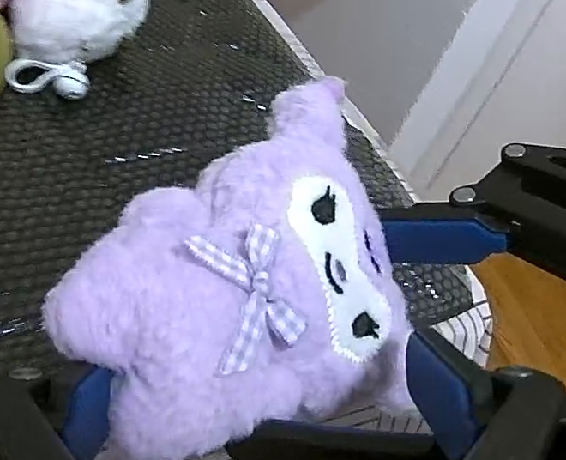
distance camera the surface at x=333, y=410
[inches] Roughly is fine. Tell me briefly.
The range from the camera to the surface at x=333, y=410 is 6 in.

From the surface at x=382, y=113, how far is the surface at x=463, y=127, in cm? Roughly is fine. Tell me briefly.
Between the surface at x=382, y=113 and the surface at x=463, y=127, the distance is 15 cm.

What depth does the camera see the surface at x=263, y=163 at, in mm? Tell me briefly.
From where the picture was taken, the surface at x=263, y=163 is about 161 mm away.

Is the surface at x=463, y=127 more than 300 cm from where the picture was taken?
no

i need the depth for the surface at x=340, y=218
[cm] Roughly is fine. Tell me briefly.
The distance from the camera to the surface at x=340, y=218 is 16 cm.

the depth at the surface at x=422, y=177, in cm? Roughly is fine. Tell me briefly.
Looking through the camera, the surface at x=422, y=177 is about 115 cm away.

